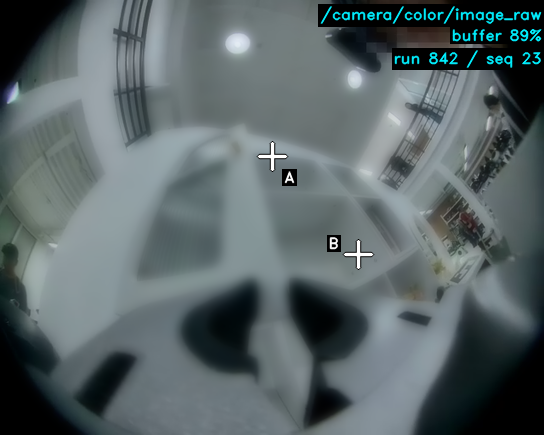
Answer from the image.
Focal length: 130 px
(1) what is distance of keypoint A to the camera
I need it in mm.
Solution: It's 631 mm away.
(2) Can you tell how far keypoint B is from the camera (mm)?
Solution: Somewhere near 448 mm.
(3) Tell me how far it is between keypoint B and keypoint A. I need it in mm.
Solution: roughly 606 mm
